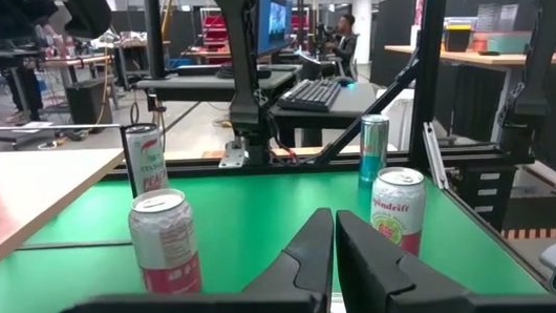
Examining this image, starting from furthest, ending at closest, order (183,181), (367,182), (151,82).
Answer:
1. (151,82)
2. (183,181)
3. (367,182)

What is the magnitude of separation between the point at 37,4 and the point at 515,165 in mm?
887

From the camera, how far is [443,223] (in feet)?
1.739

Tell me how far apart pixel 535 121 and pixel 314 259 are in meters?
0.850

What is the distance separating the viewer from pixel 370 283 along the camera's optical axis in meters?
0.067

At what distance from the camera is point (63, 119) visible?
164.32 inches

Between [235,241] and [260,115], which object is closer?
[235,241]

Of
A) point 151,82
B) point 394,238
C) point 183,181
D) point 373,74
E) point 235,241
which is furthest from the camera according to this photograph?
point 373,74

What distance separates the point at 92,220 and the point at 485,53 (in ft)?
8.157

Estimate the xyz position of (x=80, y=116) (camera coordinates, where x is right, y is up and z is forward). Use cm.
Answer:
(-222.9, 45.5, 400.9)

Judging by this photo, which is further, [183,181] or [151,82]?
[151,82]

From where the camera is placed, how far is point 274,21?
3.914 feet

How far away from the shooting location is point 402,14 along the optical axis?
3579mm

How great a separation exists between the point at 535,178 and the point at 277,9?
2.574 metres

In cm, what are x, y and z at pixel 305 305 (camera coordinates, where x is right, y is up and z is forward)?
(0.3, -1.5, 3.4)

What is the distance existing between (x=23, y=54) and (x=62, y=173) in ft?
14.010

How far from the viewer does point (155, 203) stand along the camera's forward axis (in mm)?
368

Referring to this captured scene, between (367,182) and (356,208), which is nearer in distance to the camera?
(356,208)

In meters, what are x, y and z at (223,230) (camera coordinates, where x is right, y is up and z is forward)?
(-0.084, -0.117, 0.541)

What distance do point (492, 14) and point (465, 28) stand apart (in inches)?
11.29

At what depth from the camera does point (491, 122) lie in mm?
2753

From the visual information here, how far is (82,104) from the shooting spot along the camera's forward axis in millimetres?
3955

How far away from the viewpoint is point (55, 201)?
0.328 metres
